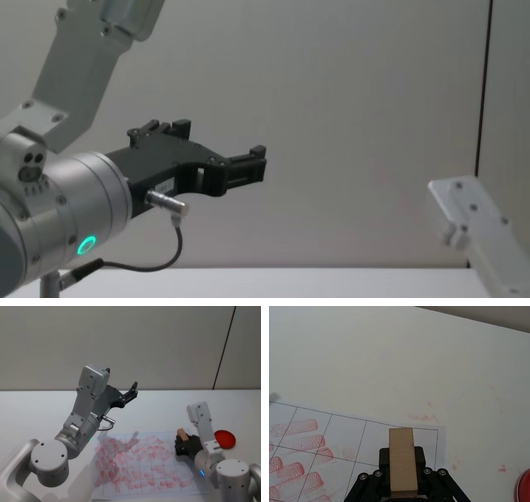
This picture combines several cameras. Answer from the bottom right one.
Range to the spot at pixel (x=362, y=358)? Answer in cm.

22.7 centimeters

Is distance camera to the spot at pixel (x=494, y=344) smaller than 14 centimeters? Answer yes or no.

no

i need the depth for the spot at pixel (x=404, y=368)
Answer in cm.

22.8 centimeters

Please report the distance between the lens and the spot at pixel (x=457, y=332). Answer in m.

0.268 meters

